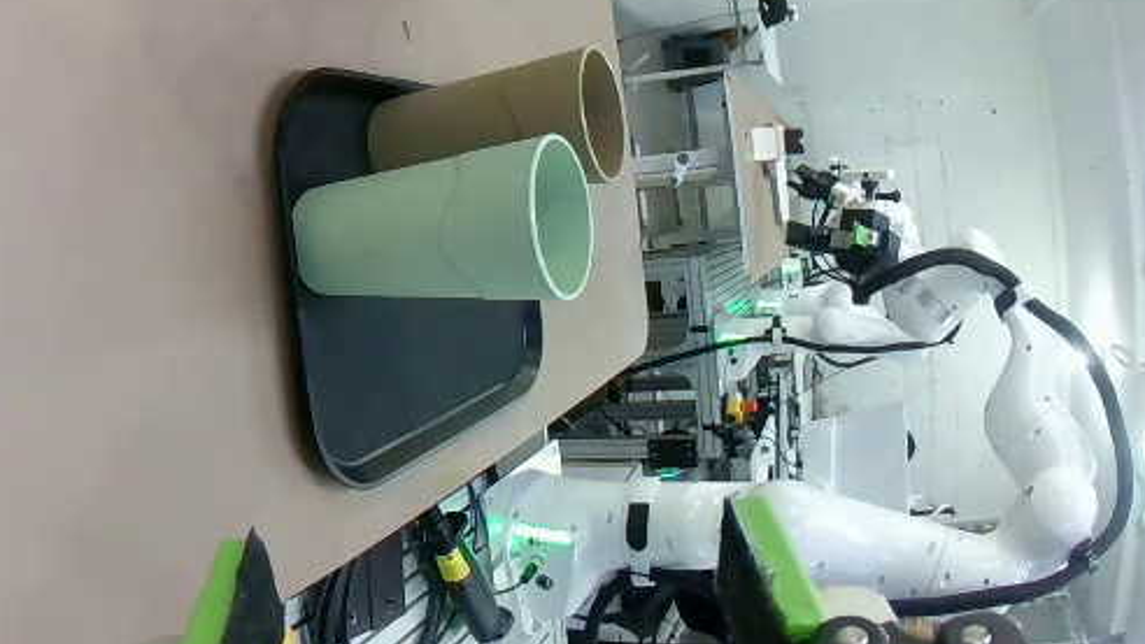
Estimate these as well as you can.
Would a 10 centimeters slot accommodate the pale mint green tumbler widthwise? True or false?
=> True.
Check the length of the pale mint green tumbler. Answer in cm. Roughly is fine. Reply in plain English.
=> The longest measurement of the pale mint green tumbler is around 17 centimeters.
Could you check which is nearer to the camera, the tray or the pale mint green tumbler? Reply in plain English.
=> Between the tray and the pale mint green tumbler, the lens is nearest to the pale mint green tumbler.
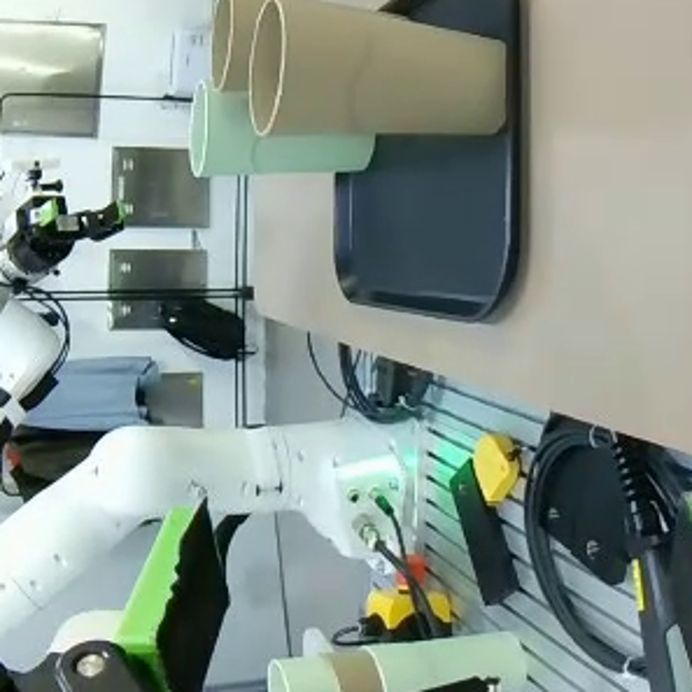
Would a 5 centimeters slot accommodate the tan cup at pixel (339, 71) widthwise? True or false?
=> False.
Check the length of the tan cup at pixel (339, 71). Answer in cm. Roughly is fine. Reply in plain English.
=> The longest measurement of the tan cup at pixel (339, 71) is around 16 centimeters.
Could you check which is nearer to the camera, the tan cup at pixel (339, 71) or the mint green cup at pixel (224, 140)? Reply in plain English.
=> Between the tan cup at pixel (339, 71) and the mint green cup at pixel (224, 140), the lens is nearest to the tan cup.
